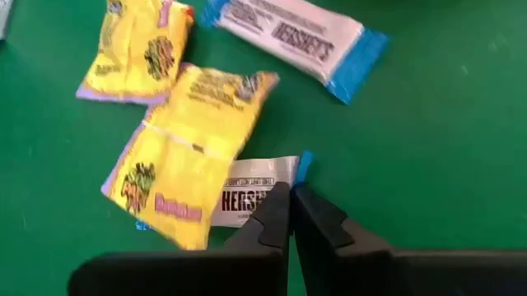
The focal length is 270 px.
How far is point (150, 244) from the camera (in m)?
0.131
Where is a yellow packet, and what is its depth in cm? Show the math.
Pixel: (165, 181)
Endpoints: (151, 224), (217, 70)
Span in pixels = √((217 - 151)² + (224 - 70)²) = 168 px
Physical span ≈ 7.5 cm
Distance from the camera = focal length · physical span / span in pixels = 270 · 7.5 / 168 = 12.1 cm
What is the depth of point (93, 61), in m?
0.176
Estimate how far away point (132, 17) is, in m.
0.160
